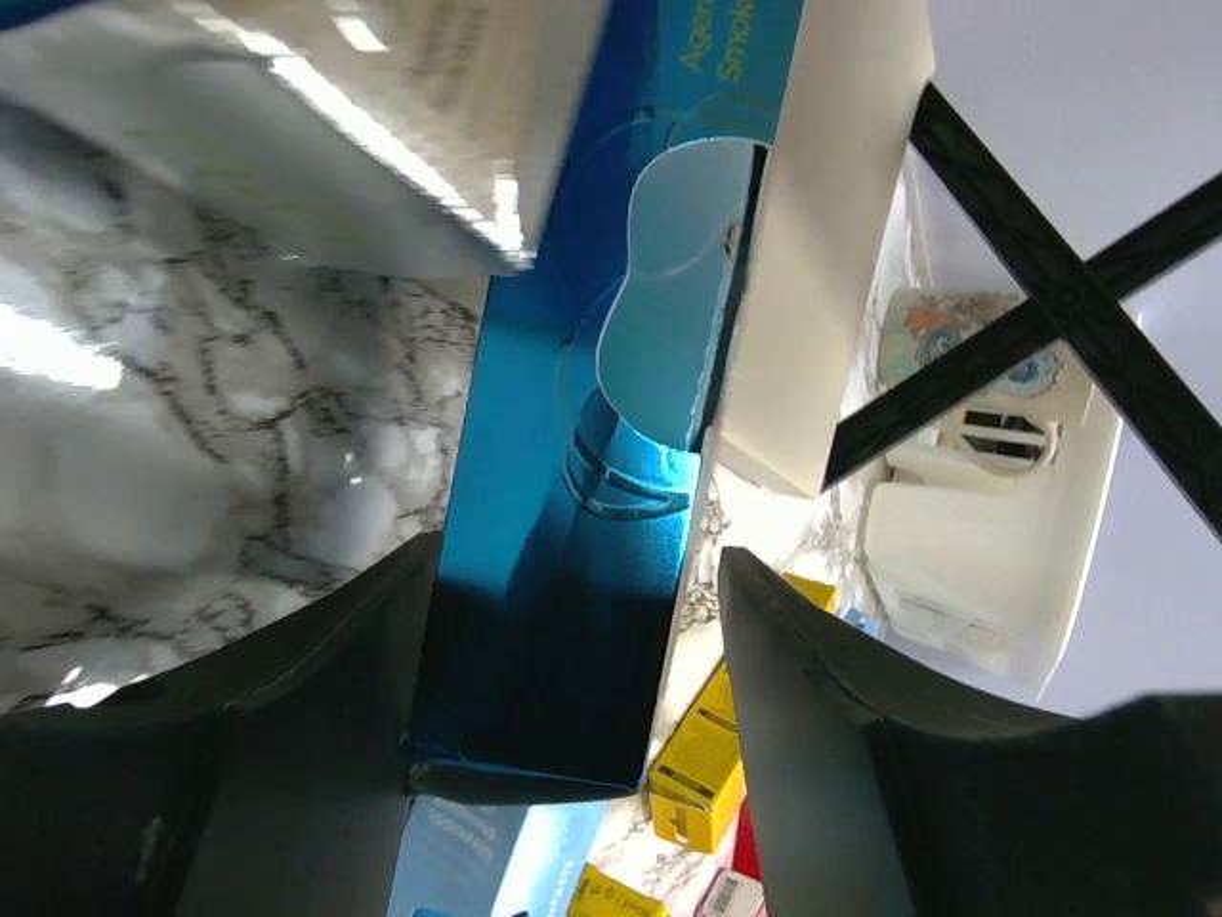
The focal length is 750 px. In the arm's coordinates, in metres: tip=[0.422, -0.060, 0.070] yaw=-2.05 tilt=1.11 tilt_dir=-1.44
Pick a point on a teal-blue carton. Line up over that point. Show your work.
Teal-blue carton: at (604, 344)
Going straight down, the gripper lands at: (400, 511)
Error right in the image ≈ -0.017 m (measured parallel to the ground, though from here the point appears right of the landing spot)
Error up in the image ≈ 0.048 m
Image right, in the arm's axes = (cos(yaw), sin(yaw)) = (cos(-2.05), sin(-2.05)) = (-0.461, -0.887)
Image up, in the arm's axes = (-sin(yaw), cos(yaw)) = (0.887, -0.461)
Move = error right × image right + error up × image up = -0.017 × (-0.461, -0.887) + 0.048 × (0.887, -0.461) = (0.050, -0.007) m
Goal = tip + move = (0.422, -0.060) + (0.050, -0.007) = (0.472, -0.067) m
Distance to move = √(0.050² + (-0.007)²) = 0.050 m
Lined up before the move (within 0.02 m)? 0.050 ≥ 0.02, so no
